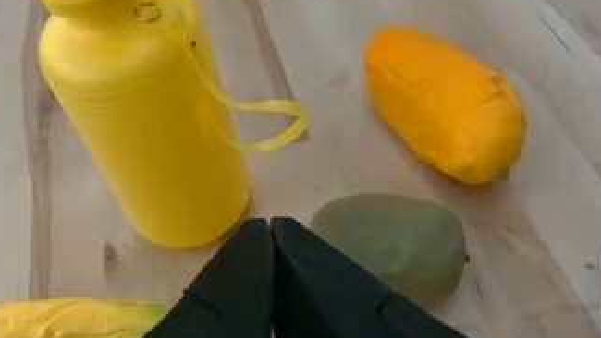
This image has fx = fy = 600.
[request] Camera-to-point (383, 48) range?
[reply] 0.35 meters.
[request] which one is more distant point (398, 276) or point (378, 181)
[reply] Point (378, 181).
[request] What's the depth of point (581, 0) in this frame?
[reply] 0.41 meters.
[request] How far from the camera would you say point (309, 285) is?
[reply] 0.08 meters.
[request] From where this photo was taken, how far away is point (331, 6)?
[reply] 0.44 meters.
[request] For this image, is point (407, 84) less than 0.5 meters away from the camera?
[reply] Yes.
